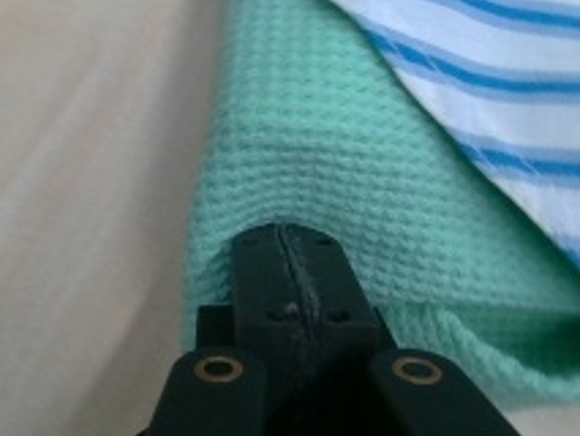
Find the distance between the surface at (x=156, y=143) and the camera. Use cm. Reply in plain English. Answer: 12.0 cm.
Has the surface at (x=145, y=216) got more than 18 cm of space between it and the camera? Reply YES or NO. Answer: NO
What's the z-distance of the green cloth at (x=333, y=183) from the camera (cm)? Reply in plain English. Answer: 9.8 cm from the camera.
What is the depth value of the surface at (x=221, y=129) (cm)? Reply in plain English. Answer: The surface at (x=221, y=129) sits about 9.6 cm away.
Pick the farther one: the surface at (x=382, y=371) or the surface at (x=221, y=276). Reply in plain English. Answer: The surface at (x=221, y=276) is the more distant one.
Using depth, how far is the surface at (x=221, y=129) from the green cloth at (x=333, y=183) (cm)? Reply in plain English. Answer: Straight line: 2.0 cm.
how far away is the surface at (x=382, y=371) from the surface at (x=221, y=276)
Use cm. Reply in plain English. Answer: Just about 3.5 cm.
